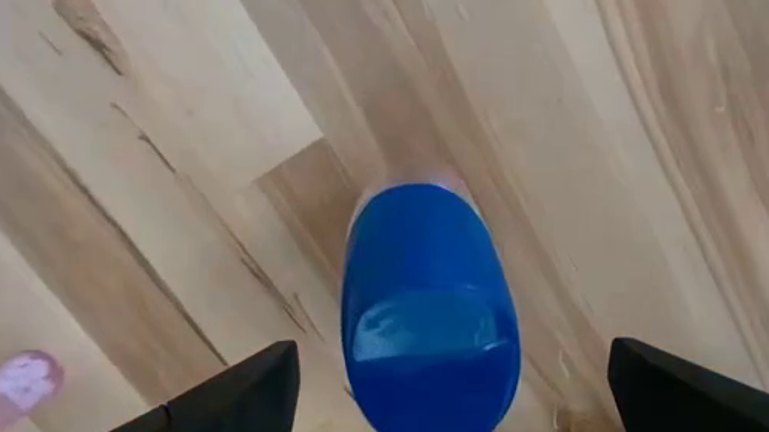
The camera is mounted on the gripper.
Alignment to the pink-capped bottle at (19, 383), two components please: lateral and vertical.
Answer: Left 19.0 cm, then down 6.9 cm.
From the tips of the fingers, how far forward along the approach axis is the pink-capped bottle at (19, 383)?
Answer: ~9.5 cm.
